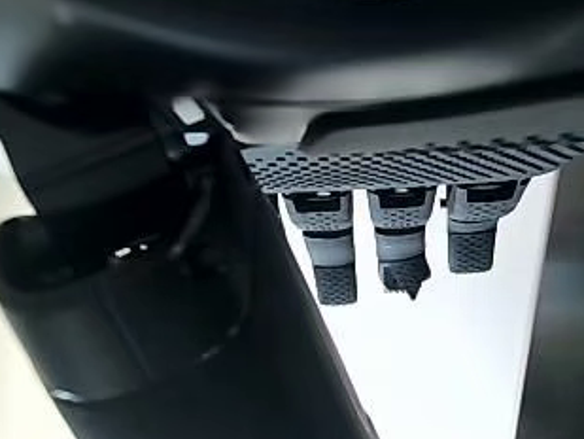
depth to point (31, 275):
7 cm.
depth of point (65, 307):
6 cm.
point (242, 386) depth (from camera):
7 cm.
point (545, 163) depth from viewpoint:
9 cm.
point (324, 377) distance to camera:
7 cm.
measured distance point (65, 307) to point (324, 377):
3 cm.
